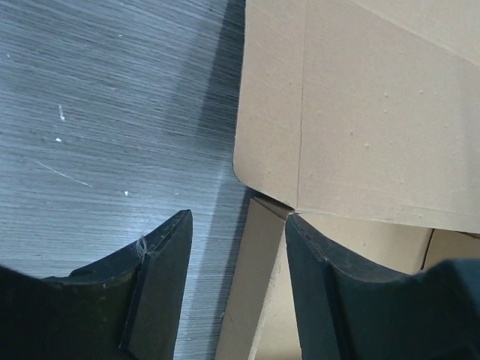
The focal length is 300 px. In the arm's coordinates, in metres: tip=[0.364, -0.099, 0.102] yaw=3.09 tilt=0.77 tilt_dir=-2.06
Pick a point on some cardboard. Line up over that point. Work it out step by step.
Cardboard: pixel (358, 124)
Going straight down, the gripper lands at: (192, 181)
Error right in the image ~ 0.124 m
Error up in the image ~ 0.045 m
Image right, in the arm's axes = (cos(yaw), sin(yaw)) = (cos(3.09), sin(3.09)) = (-0.999, 0.052)
Image up, in the arm's axes = (-sin(yaw), cos(yaw)) = (-0.052, -0.999)
Move = error right * image right + error up * image up = 0.124 * (-0.999, 0.052) + 0.045 * (-0.052, -0.999) = (-0.126, -0.039) m
New position = tip + move = (0.364, -0.099) + (-0.126, -0.039) = (0.238, -0.138) m
Distance to move = sqrt((-0.126)**2 + (-0.039)**2) = 0.132 m
Lined up to begin with (within 0.02 m)? 0.132 >= 0.02, so no
